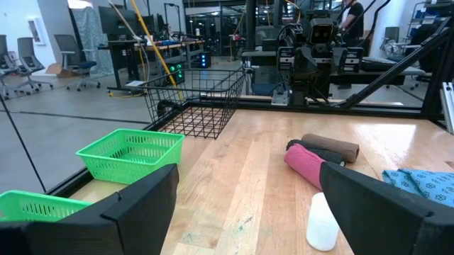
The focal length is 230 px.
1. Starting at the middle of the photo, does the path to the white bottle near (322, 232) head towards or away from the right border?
towards
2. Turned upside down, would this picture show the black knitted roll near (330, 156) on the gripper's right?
no
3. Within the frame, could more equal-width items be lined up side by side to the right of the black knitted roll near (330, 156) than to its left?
no
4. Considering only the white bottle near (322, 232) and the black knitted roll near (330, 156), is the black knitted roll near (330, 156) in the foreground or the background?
the background
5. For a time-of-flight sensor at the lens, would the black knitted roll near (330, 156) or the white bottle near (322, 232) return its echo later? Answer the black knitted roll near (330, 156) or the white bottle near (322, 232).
the black knitted roll
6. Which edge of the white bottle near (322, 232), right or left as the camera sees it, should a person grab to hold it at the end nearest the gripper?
left
